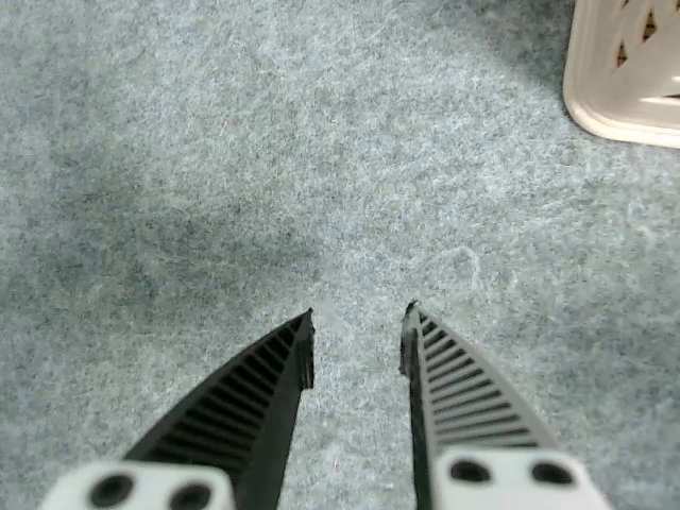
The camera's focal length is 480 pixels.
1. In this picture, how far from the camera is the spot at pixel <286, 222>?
17.4 cm or so.
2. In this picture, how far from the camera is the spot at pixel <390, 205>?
17.0 cm or so.
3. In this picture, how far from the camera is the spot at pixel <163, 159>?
18.1 cm or so.
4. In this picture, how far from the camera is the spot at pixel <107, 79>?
18.5 cm or so.
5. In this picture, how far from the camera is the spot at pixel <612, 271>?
16.1 cm or so.
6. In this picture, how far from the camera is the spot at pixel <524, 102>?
16.6 cm or so.
